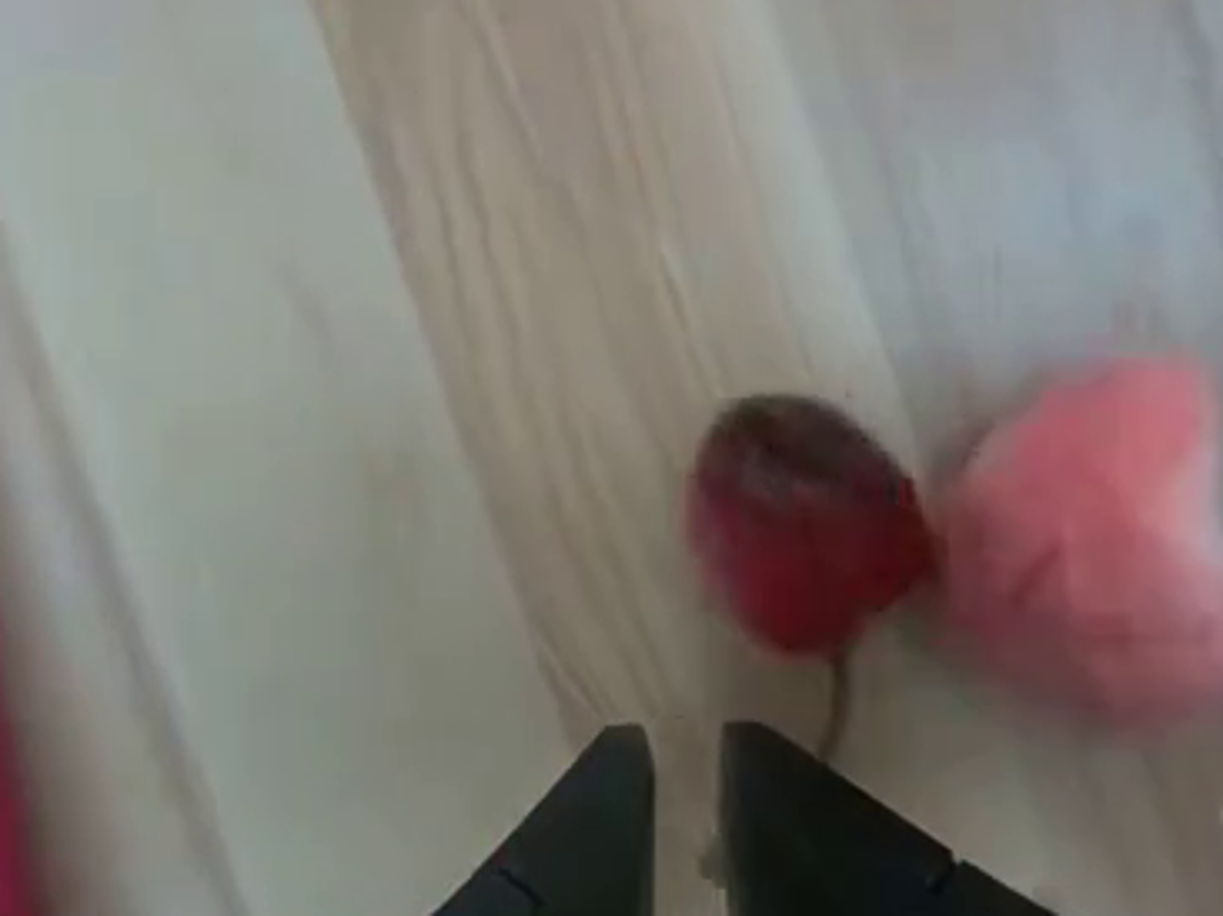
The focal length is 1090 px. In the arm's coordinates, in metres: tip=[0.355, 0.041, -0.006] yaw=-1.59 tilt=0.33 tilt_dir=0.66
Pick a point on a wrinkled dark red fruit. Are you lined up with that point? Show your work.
Wrinkled dark red fruit: at (813, 539)
Going straight down, the gripper lands at: (690, 747)
Error right in the picture ≈ 0.012 m
Error up in the picture ≈ 0.022 m
Picture right, in the arm's axes = (cos(yaw), sin(yaw)) = (cos(-1.59), sin(-1.59)) = (-0.019, -1.000)
Picture up, in the arm's axes = (-sin(yaw), cos(yaw)) = (1.000, -0.019)
Move = error right × picture right + error up × picture up = 0.012 × (-0.019, -1.000) + 0.022 × (1.000, -0.019) = (0.022, -0.012) m
Goal = tip + move = (0.355, 0.041) + (0.022, -0.012) = (0.377, 0.029) m
Length of the move = √(0.022² + (-0.012)²) = 0.025 m
Lined up (within 0.02 m)? 0.025 ≥ 0.02, so no
